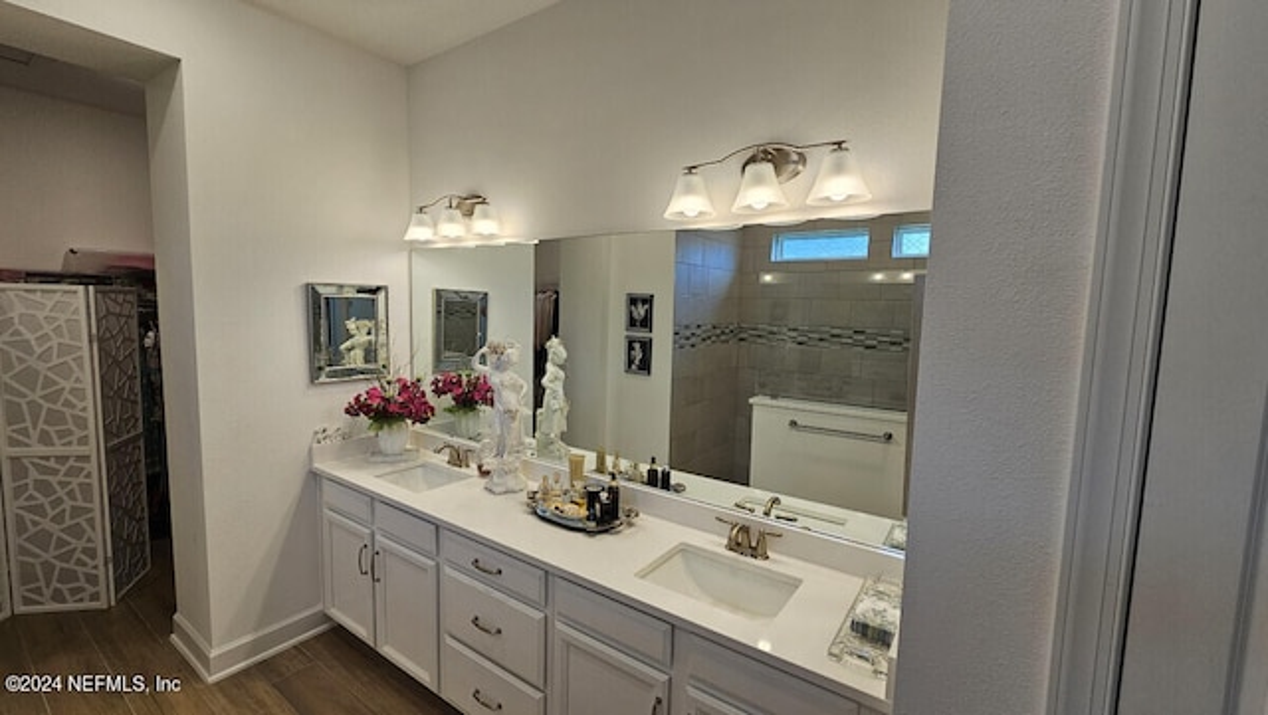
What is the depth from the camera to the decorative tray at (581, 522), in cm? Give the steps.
Opposite edges: (527, 505), (631, 524)
True size parallel to the image plane ≈ 37.6 cm
Size in pixels = √((631 − 527)² + (524 − 505)²) = 106 px
Focal length ≈ 530 px
Distance = focal length × true size / size in pixels = 530 × 37.6 / 106 = 188.0 cm
